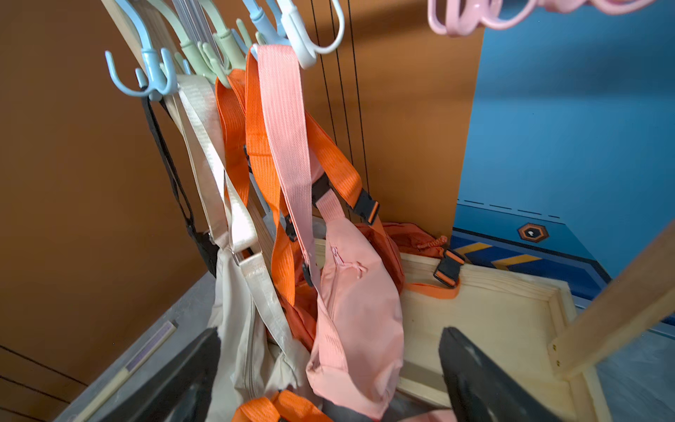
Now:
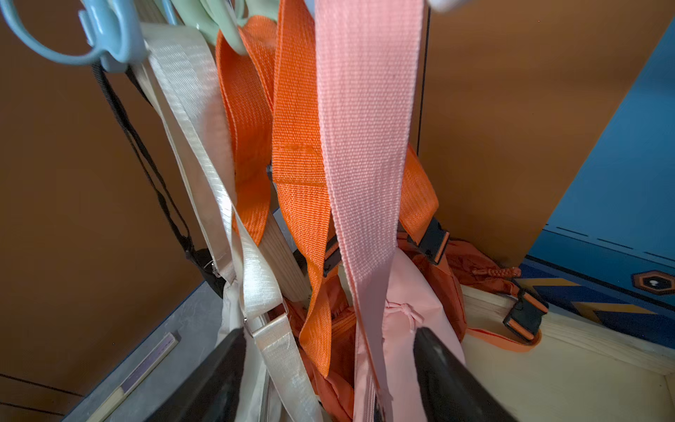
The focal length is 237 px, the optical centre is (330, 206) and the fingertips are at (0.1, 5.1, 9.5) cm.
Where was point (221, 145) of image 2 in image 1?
[217, 138]
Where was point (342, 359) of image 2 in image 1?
[309, 305]
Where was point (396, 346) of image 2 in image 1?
[346, 291]
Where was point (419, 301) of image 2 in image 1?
[365, 258]
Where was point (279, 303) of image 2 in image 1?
[256, 241]
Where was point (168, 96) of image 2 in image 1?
[188, 112]
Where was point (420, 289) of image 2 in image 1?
[365, 248]
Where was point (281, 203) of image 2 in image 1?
[252, 169]
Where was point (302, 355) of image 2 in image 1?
[274, 288]
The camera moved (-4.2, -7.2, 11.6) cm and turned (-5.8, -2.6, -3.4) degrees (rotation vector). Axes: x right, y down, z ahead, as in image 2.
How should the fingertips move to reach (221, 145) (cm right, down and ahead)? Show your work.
Match in image 1: (217, 138)
Lens distortion: small, but non-square pixels can throw off triangulation
Depth ~ 15.4 cm
Right of the camera ~ -7.1 cm
Down from the camera ~ -3.7 cm
Offset = (right, down, depth) - fingertips = (-7.1, -3.7, 15.4) - (0.1, 5.1, 9.5) = (-7.2, -8.8, 5.9) cm
If I closed now, would that point be between the fingertips? no
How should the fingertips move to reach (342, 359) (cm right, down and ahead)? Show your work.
Match in image 1: (309, 305)
Lens distortion: small
With the camera's turn undone = (309, 305) rotated by (5.8, 2.6, 3.4) degrees = (315, 277)
Disparity in y = 277 - 359 = -82 px
Pixels from centre = 277 - 206 = 71 px
Depth = (focal length * move down - pixels from centre * move ahead) / disparity = (237 * (-7.2) - 71 * 11.6) / (-82) = (-1706.4 - 823.6) / (-82) = -2530 / (-82) = 30.9 cm
Right of the camera ~ 1.6 cm
Down from the camera ~ 18.7 cm
Offset = (right, down, depth) - fingertips = (1.6, 18.7, 30.9) - (0.1, 5.1, 9.5) = (1.5, 13.6, 21.4) cm
If I closed now, would that point be between the fingertips? no
